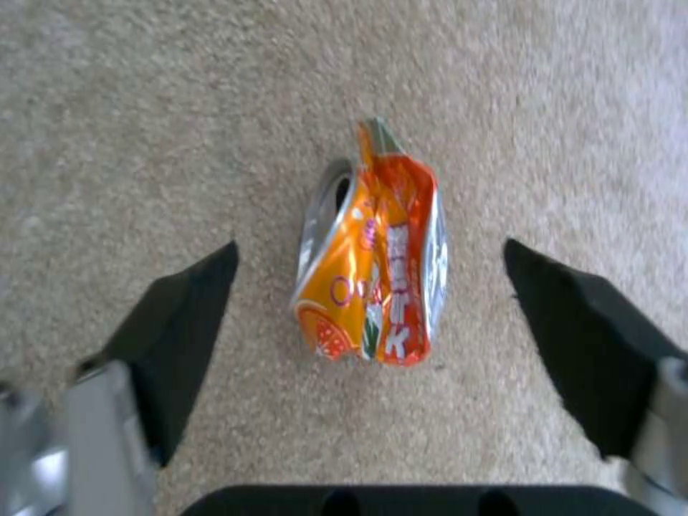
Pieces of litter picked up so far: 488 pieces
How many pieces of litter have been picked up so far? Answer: So far, 488 pieces of litter have been picked up.
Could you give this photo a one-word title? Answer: Crushed
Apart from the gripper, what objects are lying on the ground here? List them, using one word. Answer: Can
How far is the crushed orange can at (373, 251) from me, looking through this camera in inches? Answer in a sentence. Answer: Along the camera's viewing axis, the crushed orange can at (373, 251) is 5.6 in out.
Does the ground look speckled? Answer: Yes, it looks speckled.
